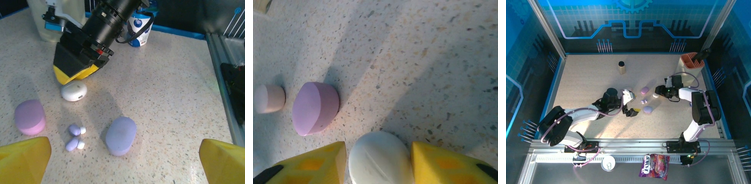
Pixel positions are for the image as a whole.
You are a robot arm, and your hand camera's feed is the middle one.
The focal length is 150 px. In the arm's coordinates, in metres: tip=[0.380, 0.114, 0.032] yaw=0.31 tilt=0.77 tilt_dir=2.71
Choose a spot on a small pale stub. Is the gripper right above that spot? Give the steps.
Small pale stub: at (269, 99)
Where the gripper would land: (378, 149)
Gap right in the picture ≈ -0.181 m
Gap up in the picture ≈ 0.033 m
Picture right, in the arm's axes = (cos(yaw), sin(yaw)) = (cos(0.31), sin(0.31)) = (0.952, 0.305)
Picture up, in the arm's axes = (-sin(yaw), cos(yaw)) = (-0.305, 0.952)
Move = gap right × picture right + gap up × picture up = -0.181 × (0.952, 0.305) + 0.033 × (-0.305, 0.952) = (-0.182, -0.024) m
Target = tip + move = (0.380, 0.114) + (-0.182, -0.024) = (0.198, 0.090) m
Distance to move = √((-0.182)² + (-0.024)²) = 0.184 m
Lined up (within 0.02 m)? 0.184 ≥ 0.02, so no
